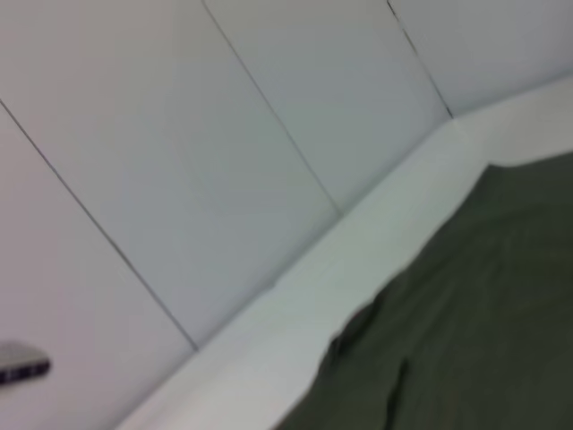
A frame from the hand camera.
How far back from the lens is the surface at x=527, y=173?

Approximately 27.8 in.

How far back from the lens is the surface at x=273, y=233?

Approximately 39.1 in.

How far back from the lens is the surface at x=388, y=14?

Approximately 45.3 in.

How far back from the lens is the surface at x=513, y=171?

Approximately 29.0 in.

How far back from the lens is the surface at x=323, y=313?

Approximately 28.2 in.

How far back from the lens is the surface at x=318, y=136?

Approximately 41.6 in.

